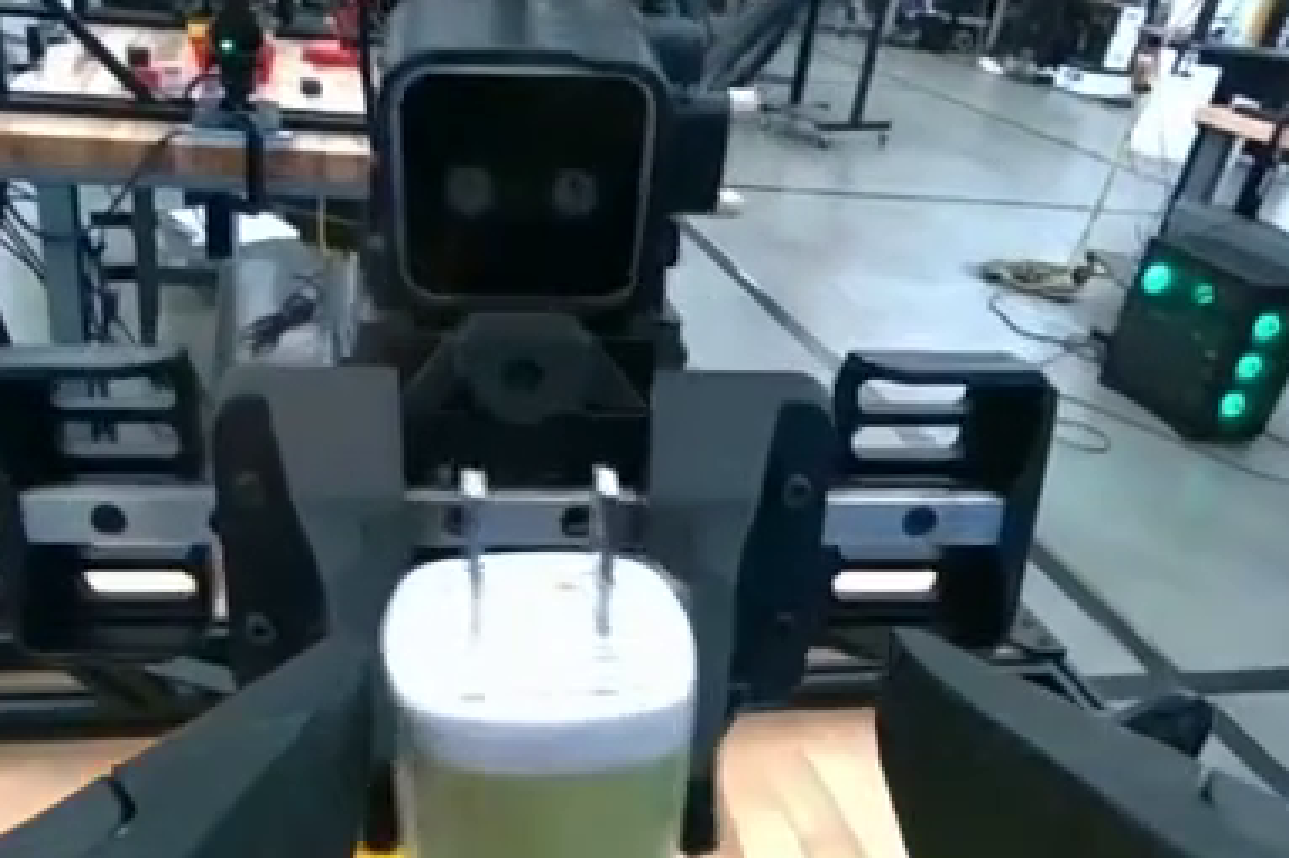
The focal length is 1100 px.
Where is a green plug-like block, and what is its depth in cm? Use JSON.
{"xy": [533, 755], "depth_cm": 9.7}
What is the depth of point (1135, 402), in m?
3.356
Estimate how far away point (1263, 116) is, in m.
3.214
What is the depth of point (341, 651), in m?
0.101
